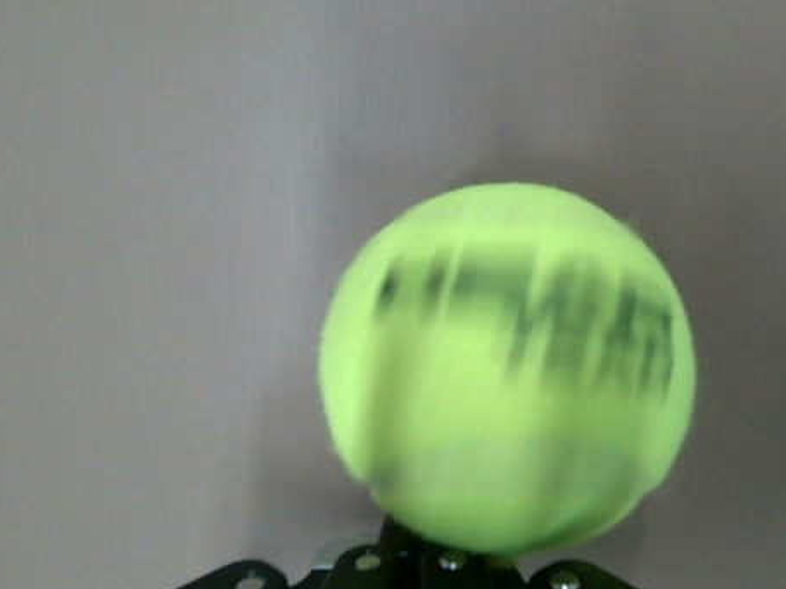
Any idea how wide the yellow-green tennis ball is in mm? Just the number.
=> 68
